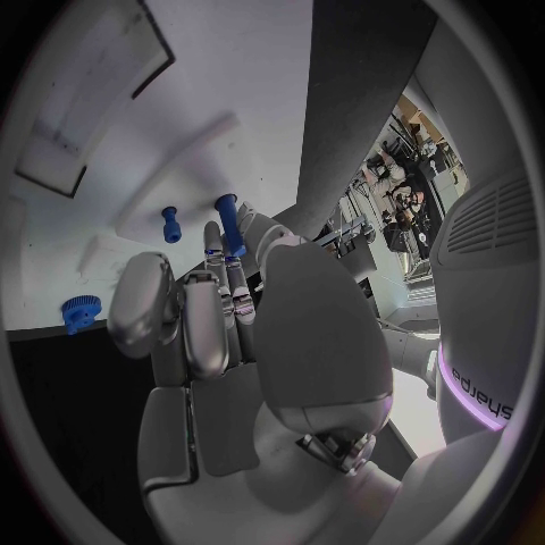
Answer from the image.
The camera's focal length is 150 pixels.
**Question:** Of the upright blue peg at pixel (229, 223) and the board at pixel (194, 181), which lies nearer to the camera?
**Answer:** board

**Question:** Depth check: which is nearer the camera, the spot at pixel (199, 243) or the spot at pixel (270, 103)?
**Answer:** spot at pixel (270, 103)

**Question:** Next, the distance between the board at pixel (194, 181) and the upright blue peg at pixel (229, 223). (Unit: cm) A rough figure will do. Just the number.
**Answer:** 4

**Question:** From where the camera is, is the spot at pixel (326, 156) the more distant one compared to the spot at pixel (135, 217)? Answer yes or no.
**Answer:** Yes

